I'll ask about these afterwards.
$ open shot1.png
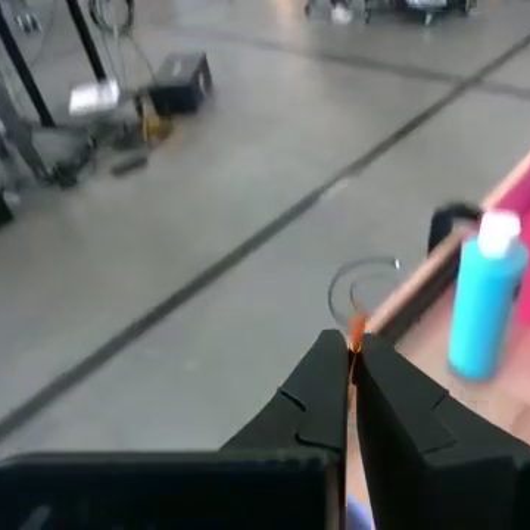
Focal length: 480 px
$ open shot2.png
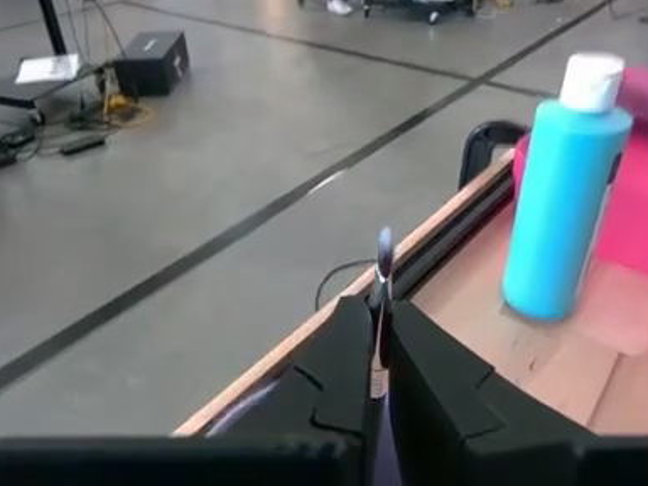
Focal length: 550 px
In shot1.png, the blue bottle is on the right.
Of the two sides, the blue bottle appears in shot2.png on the right.
